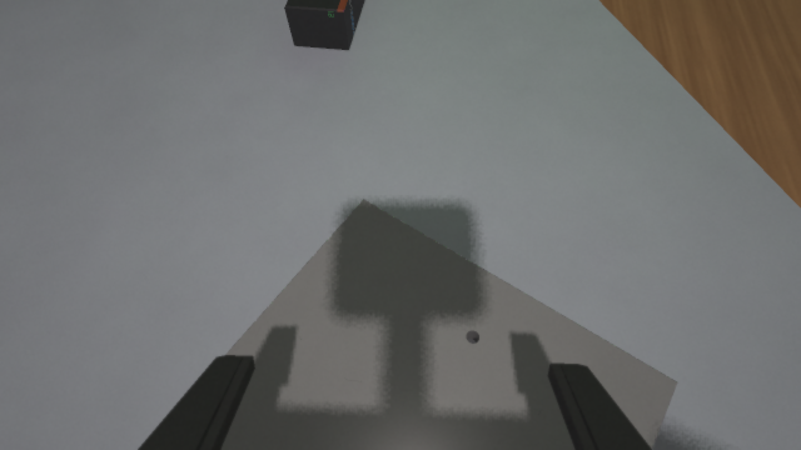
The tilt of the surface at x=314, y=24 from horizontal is 90 degrees.
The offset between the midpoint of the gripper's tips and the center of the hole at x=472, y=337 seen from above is 3.1 centimetres.
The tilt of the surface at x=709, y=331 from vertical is 90 degrees.
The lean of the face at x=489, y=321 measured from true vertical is 90 degrees.
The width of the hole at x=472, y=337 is 0.5 centimetres.
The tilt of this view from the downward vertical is 31 degrees.
